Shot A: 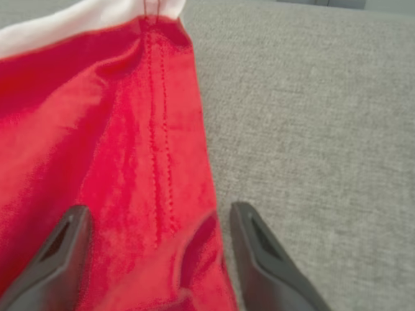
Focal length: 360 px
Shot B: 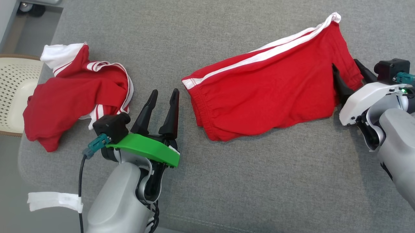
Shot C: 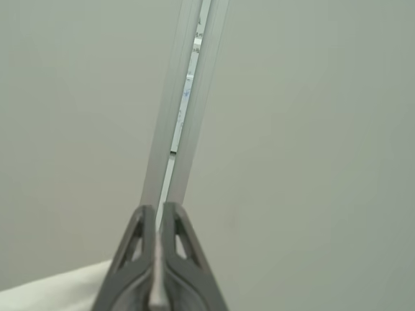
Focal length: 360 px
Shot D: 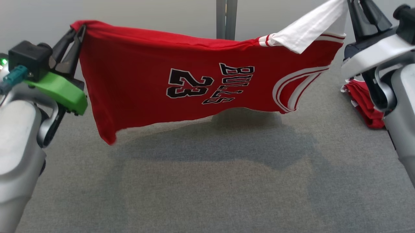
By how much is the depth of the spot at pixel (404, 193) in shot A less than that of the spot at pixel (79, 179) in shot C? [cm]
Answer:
40 centimetres
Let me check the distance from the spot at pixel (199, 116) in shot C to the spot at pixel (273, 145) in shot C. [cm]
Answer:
12 centimetres
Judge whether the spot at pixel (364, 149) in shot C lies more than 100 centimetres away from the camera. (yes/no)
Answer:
no
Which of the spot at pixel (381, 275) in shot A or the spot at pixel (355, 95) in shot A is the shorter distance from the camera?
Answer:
the spot at pixel (381, 275) in shot A
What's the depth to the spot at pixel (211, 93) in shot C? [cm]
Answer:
55 centimetres
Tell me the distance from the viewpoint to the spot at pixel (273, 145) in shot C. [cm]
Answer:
58 centimetres
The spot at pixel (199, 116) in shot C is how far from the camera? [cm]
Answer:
55 centimetres
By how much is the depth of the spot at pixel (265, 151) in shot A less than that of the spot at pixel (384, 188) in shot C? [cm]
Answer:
51 centimetres
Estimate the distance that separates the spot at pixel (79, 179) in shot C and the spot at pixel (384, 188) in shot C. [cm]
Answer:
51 centimetres
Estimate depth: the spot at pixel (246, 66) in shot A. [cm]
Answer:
18 centimetres
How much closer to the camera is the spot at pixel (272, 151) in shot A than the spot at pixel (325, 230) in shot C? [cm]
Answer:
54 centimetres
